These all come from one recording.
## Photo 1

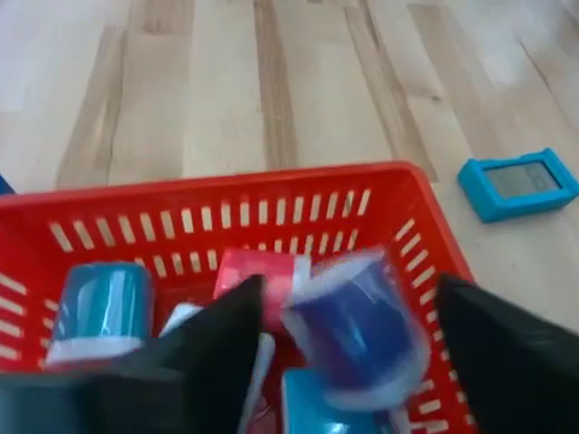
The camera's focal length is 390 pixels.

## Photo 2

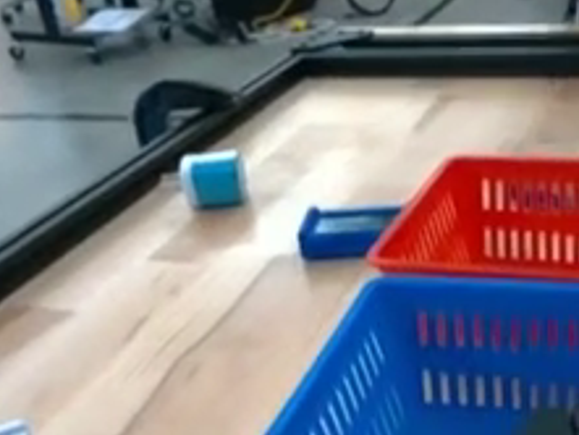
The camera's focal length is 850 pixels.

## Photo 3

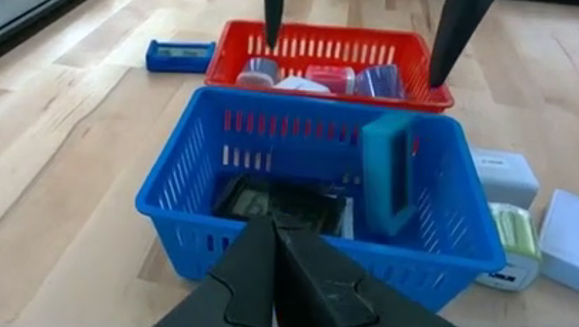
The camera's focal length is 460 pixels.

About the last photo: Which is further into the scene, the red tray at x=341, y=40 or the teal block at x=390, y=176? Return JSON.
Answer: {"value": "red tray"}
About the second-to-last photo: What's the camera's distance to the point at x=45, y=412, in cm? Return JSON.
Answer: {"value_cm": 38.6}
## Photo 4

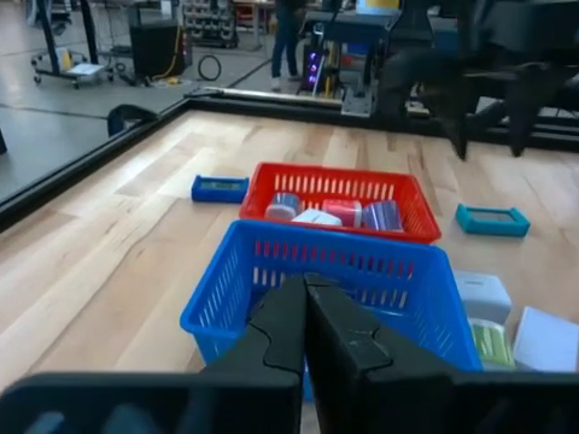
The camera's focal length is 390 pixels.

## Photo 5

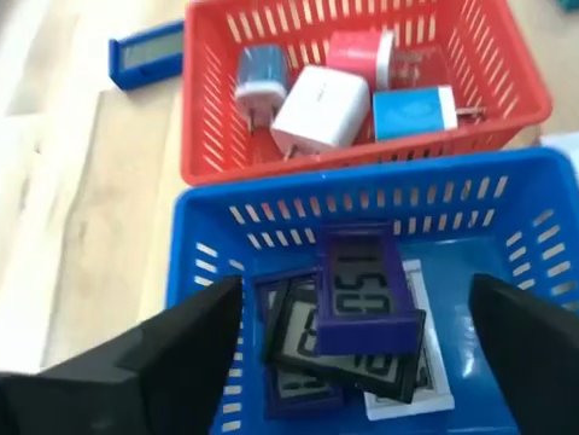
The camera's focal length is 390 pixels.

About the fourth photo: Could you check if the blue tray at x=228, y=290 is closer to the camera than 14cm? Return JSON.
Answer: {"value": false}
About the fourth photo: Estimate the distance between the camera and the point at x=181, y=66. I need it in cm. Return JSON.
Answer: {"value_cm": 389.1}
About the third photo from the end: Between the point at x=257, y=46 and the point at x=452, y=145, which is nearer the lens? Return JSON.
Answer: {"value": "point at x=452, y=145"}
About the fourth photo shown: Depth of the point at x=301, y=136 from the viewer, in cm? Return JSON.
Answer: {"value_cm": 62.6}
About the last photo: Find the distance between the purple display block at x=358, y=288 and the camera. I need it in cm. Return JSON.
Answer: {"value_cm": 14.7}
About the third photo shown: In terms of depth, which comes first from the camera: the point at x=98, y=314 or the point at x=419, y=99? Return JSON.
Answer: {"value": "point at x=98, y=314"}
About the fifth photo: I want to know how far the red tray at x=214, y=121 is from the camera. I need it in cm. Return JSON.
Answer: {"value_cm": 19.9}
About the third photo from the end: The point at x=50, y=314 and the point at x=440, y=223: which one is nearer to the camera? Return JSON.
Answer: {"value": "point at x=50, y=314"}
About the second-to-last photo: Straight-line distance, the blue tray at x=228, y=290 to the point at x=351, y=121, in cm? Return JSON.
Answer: {"value_cm": 49.5}
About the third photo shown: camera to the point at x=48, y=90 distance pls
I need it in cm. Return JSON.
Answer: {"value_cm": 36.4}
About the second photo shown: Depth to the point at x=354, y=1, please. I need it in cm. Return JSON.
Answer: {"value_cm": 485.9}
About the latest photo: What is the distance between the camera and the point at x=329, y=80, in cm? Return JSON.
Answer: {"value_cm": 20.2}
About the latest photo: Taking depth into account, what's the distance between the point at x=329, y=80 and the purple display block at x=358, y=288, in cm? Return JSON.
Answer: {"value_cm": 11.3}
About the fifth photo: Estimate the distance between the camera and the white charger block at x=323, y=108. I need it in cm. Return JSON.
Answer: {"value_cm": 19.4}
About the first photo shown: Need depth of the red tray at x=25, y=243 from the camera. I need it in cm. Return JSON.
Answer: {"value_cm": 13.2}
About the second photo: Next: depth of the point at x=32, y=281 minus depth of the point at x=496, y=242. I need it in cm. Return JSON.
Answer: {"value_cm": 9.3}
